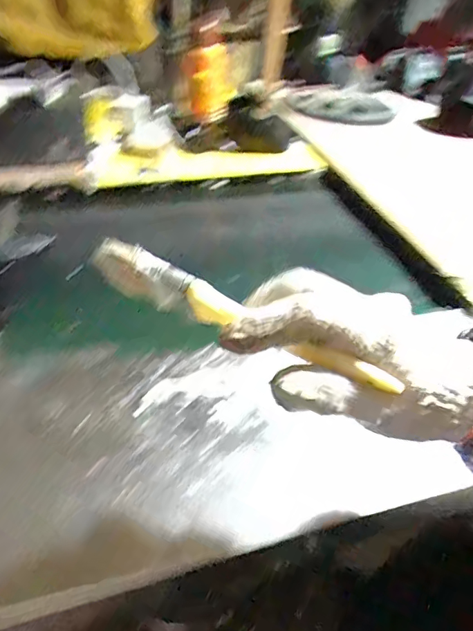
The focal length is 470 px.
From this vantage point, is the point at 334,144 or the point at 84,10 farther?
the point at 84,10

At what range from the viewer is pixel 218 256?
744mm

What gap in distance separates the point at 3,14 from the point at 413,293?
7.028 ft

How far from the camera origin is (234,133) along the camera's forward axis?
94.5 cm

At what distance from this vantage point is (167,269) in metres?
0.264

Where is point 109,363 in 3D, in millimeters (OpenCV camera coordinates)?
(-131, 50, 486)

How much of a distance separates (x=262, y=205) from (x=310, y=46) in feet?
3.219

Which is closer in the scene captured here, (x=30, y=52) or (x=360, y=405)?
(x=360, y=405)

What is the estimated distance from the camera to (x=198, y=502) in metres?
0.355

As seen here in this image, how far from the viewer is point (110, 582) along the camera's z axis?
0.308m

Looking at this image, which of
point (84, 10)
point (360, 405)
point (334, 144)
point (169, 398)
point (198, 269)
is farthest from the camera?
point (84, 10)

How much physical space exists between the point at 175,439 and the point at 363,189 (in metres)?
1.100

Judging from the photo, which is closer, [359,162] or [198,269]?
[198,269]

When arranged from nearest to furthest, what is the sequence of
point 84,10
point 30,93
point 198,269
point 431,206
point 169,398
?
1. point 169,398
2. point 198,269
3. point 30,93
4. point 431,206
5. point 84,10

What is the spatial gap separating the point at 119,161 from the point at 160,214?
200 millimetres

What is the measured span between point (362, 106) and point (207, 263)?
0.692m

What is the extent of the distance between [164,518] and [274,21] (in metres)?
1.070

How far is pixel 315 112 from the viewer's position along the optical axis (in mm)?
1125

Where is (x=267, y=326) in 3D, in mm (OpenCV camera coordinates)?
(15, 5, 224)

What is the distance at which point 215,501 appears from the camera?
35.6 centimetres

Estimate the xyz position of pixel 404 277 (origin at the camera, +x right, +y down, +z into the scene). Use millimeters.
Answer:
(247, -55, 686)

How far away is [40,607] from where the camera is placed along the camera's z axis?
0.962ft

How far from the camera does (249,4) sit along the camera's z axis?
41.96 inches
